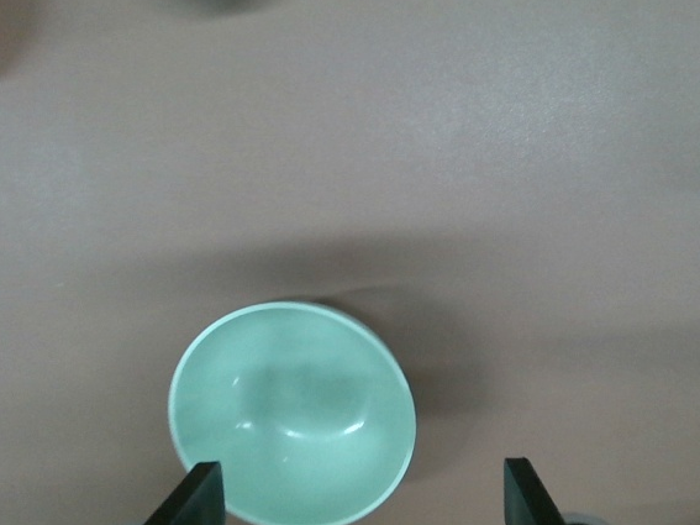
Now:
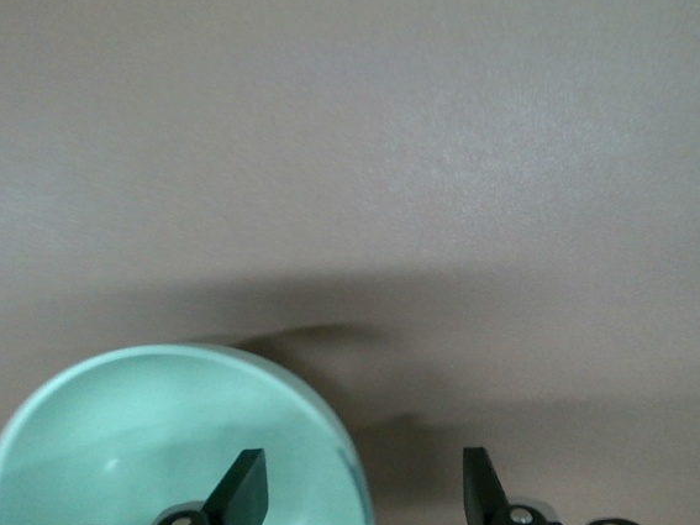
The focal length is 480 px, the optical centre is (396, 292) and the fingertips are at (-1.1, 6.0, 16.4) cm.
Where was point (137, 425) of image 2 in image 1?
[259, 361]
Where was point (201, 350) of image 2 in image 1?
[299, 304]
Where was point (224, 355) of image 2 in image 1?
[319, 308]
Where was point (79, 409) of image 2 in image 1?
[218, 351]
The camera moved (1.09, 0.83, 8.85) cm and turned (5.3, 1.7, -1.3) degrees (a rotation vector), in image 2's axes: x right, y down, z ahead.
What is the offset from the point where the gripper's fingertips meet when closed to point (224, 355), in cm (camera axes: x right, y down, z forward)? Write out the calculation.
Same point in image 1: (319, 308)
Lens distortion: small
Corrected for the turn = (319, 308) rotated by (-5.3, -1.7, 1.3) degrees = (303, 351)
Shift in x = 303 − 224 = 79 px
Pixels from centre = 303 − 396 = -93 px
Depth = (focal length × move right − pixels from centre × move ahead) / shift = (480 × 1.09 − (-93) × 8.85) / 79 = (523.2 − (-823.05)) / 79 = 1346.25 / 79 = 17.0 cm
Right of the camera = (x − centre x) × depth / focal length = (224 − 396) × 17.0 / 480 = -6.1 cm
Down from the camera = (y − centre y) × depth / focal length = (355 − 292) × 17.0 / 480 = 2.2 cm
Offset = (right, down, depth) − fingertips = (-6.1, 2.2, 17.0) − (-1.1, 6.0, 16.4) = (-5.0, -3.8, 0.6) cm
Would closing now pinch that exact spot? no
